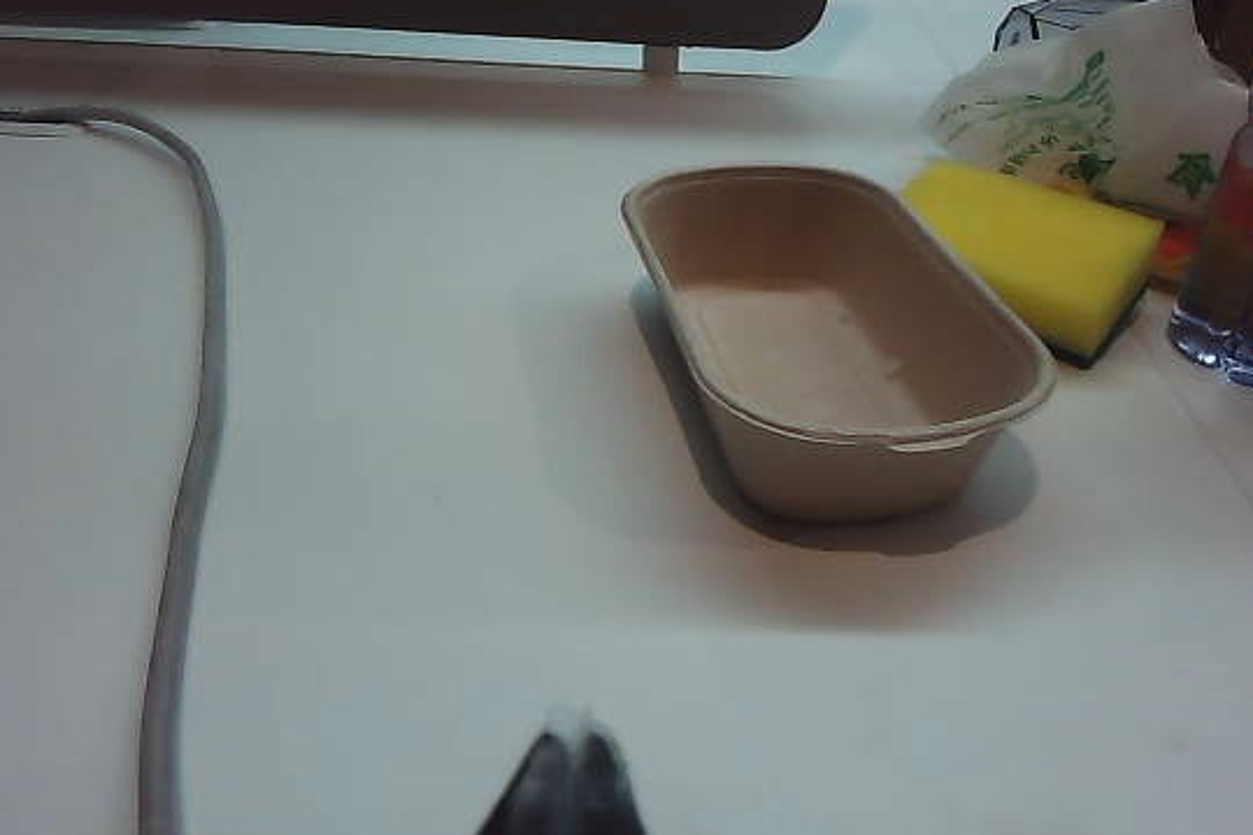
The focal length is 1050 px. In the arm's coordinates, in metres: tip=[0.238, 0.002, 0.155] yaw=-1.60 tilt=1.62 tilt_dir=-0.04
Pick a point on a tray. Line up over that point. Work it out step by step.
Tray: at (838, 347)
Where the gripper would land: below the image
Gap right in the image: about 0.071 m
Gap up in the image: about 0.290 m
Image right, in the arm's axes = (cos(yaw), sin(yaw)) = (cos(-1.60), sin(-1.60)) = (-0.029, -1.000)
Image up, in the arm's axes = (-sin(yaw), cos(yaw)) = (1.000, -0.029)
Move = gap right * image right + gap up * image up = 0.071 * (-0.029, -1.000) + 0.290 * (1.000, -0.029) = (0.288, -0.079) m
Target = tip + move = (0.238, 0.002) + (0.288, -0.079) = (0.526, -0.077) m
Distance to move = sqrt(0.288^2 + (-0.079)^2) = 0.299 m
Lined up already (within 0.02 m)? 0.299 >= 0.02, so no
